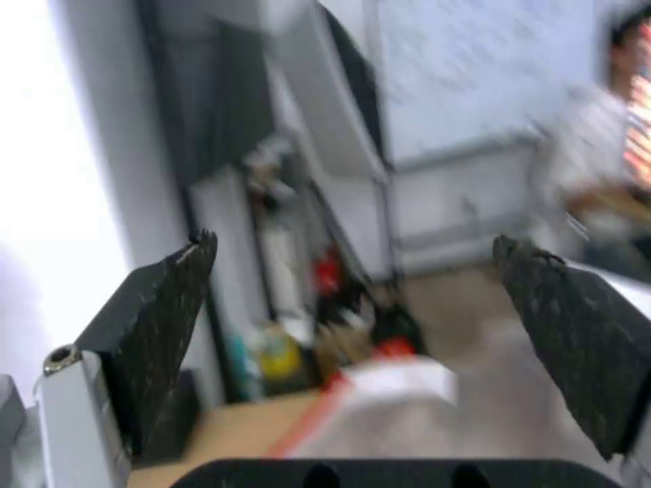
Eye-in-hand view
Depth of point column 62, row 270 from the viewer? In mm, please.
746
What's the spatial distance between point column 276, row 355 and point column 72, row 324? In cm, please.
56.4
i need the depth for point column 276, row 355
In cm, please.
111.2
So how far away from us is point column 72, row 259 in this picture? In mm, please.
735
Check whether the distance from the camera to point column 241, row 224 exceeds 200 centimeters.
No
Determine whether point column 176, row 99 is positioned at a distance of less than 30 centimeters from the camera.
No
